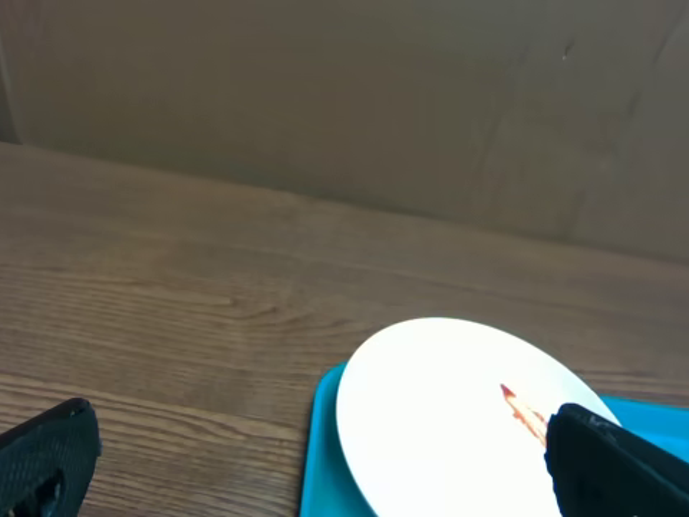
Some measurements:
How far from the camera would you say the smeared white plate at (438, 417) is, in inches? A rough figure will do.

12 inches

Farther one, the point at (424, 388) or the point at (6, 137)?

the point at (6, 137)

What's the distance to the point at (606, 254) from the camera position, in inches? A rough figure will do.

24 inches

